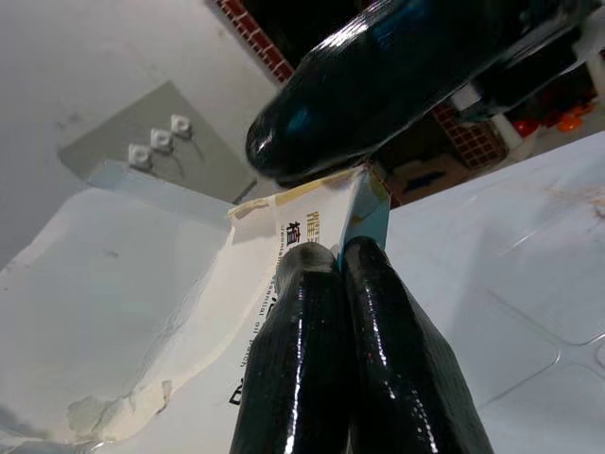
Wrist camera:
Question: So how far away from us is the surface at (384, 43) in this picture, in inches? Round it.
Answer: I'd estimate 4 inches.

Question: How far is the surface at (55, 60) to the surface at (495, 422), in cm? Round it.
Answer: About 96 centimeters.

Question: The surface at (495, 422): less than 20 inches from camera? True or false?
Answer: True.

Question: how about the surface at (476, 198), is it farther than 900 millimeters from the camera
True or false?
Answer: False.

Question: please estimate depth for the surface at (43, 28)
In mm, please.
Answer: Roughly 800 millimeters from the viewpoint.

